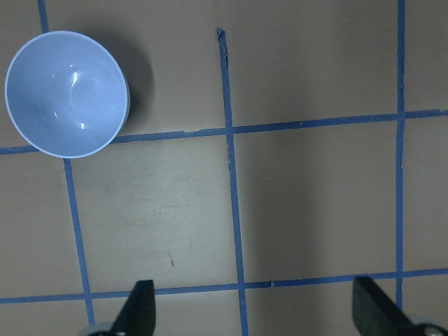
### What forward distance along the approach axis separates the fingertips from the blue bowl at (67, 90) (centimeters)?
30.5 centimeters

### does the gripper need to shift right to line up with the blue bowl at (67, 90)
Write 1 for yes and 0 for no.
0

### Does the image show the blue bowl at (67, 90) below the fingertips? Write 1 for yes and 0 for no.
0

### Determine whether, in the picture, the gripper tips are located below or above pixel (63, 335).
above

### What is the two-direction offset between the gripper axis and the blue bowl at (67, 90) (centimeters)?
left: 23.5 centimeters; up: 13.3 centimeters

